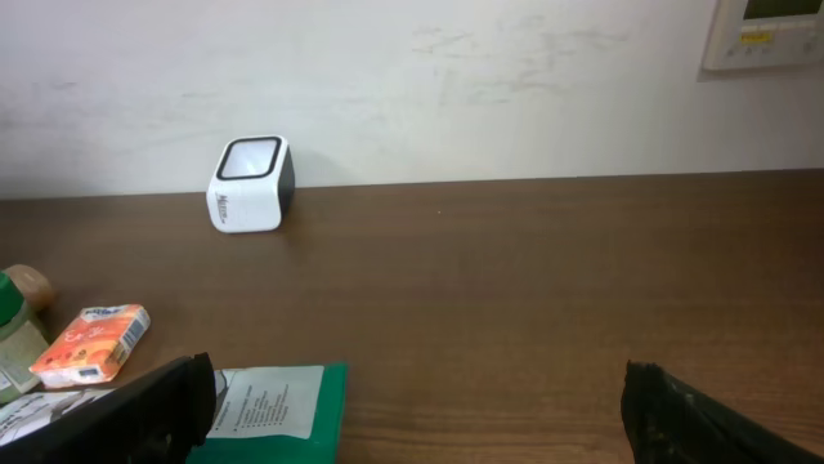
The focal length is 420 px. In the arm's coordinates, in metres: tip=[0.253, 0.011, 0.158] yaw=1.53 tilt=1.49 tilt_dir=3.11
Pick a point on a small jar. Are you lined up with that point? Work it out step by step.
Small jar: pixel (23, 343)
Spot straight below the gripper: below the image
Offset right in the image ≈ -0.302 m
Offset up in the image ≈ 0.163 m
Image right, in the arm's axes = (cos(yaw), sin(yaw)) = (cos(1.53), sin(1.53)) = (0.041, 0.999)
Image up, in the arm's axes = (-sin(yaw), cos(yaw)) = (-0.999, 0.041)
Move = offset right · image right + offset up · image up = -0.302 · (0.041, 0.999) + 0.163 · (-0.999, 0.041) = (-0.175, -0.295) m
Target = tip + move = (0.253, 0.011) + (-0.175, -0.295) = (0.078, -0.284) m
Length of the move = √((-0.175)² + (-0.295)²) = 0.343 m
Lined up (within 0.02 m)? 0.343 ≥ 0.02, so no
